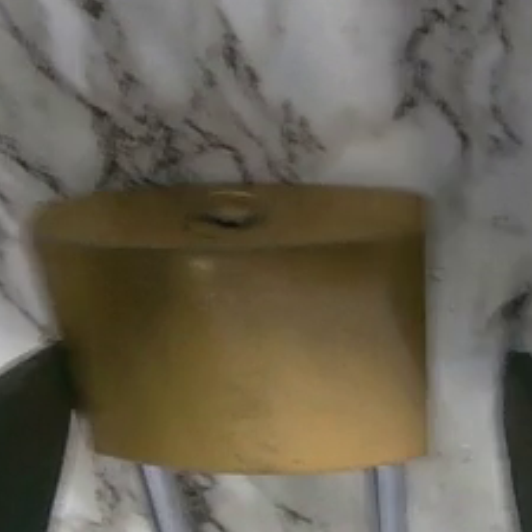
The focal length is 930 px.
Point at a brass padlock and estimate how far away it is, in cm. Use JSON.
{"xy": [244, 320], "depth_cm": 12.6}
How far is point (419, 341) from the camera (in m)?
0.140
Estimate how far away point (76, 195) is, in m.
0.141
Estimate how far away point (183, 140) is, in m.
0.133
